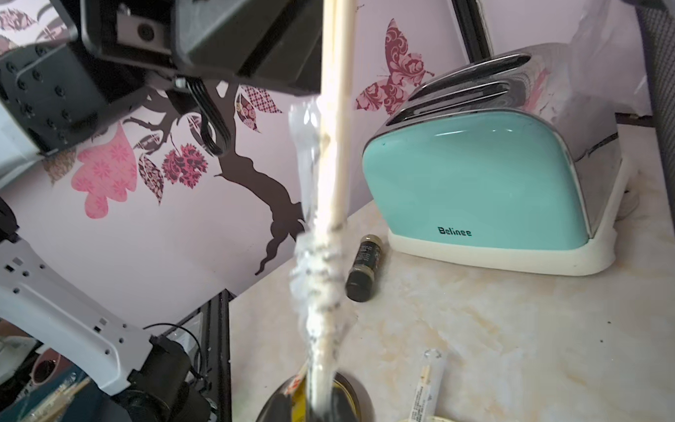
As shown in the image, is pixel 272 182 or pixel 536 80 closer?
pixel 536 80

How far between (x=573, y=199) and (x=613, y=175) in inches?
4.09

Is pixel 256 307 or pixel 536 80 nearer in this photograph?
pixel 536 80

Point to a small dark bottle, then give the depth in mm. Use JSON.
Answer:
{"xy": [362, 268], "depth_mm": 514}

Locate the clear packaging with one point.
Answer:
(320, 285)

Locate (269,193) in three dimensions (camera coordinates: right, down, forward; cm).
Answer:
(-15.1, -3.6, 71.4)

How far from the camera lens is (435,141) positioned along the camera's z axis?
38.1 centimetres

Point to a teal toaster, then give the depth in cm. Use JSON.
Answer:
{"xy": [485, 182], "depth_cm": 37.2}

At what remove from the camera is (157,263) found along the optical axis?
0.682 meters

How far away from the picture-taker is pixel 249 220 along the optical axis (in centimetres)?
71.9

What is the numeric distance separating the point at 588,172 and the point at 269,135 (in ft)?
1.696

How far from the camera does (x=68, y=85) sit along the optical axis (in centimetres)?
18.6

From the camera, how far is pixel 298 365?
476 mm

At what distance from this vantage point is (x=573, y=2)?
0.554 m

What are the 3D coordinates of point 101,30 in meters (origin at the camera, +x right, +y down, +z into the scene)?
(-0.083, -0.058, 0.110)

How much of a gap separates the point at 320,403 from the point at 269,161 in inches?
25.37

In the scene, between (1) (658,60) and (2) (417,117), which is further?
(2) (417,117)

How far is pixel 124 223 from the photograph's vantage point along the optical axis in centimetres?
63.7

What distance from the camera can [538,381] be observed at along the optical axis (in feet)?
1.066

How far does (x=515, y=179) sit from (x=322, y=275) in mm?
327
